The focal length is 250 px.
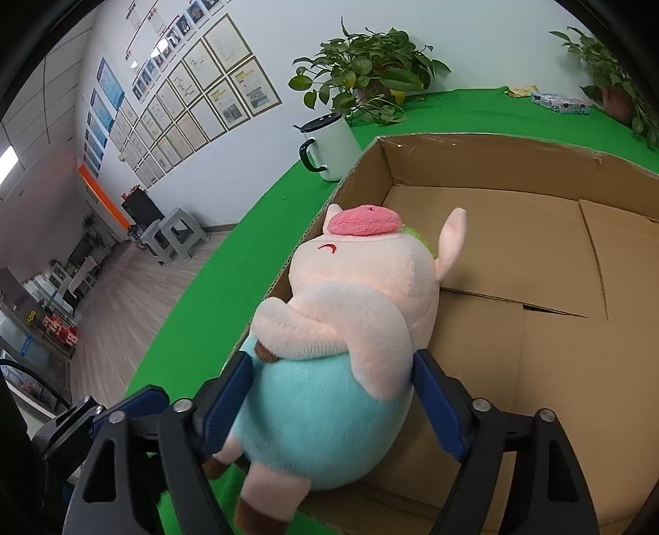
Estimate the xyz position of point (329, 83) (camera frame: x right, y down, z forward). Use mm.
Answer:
(-1, -660, 633)

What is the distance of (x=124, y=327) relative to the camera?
2175 mm

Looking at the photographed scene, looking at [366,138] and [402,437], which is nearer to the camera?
[402,437]

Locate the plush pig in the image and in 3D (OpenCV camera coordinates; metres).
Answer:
(330, 371), at (0.000, 0.032, 0.092)

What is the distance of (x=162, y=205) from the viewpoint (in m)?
2.670

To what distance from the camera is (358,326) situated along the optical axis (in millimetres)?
93

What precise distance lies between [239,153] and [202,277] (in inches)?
56.43

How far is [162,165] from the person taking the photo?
1.947m

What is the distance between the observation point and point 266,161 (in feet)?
4.690

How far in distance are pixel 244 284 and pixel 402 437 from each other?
0.847ft

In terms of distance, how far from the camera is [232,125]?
4.170ft

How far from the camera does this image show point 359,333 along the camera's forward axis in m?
0.092

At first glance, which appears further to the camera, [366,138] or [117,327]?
[117,327]

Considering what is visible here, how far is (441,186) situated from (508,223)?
0.102m

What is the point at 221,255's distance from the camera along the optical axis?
40.4cm

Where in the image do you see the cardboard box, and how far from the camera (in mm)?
[515, 255], 182 mm

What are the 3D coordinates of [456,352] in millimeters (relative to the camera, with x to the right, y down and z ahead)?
(88, 46, 158)

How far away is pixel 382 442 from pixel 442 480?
6.7cm

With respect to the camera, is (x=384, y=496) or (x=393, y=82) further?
(x=393, y=82)
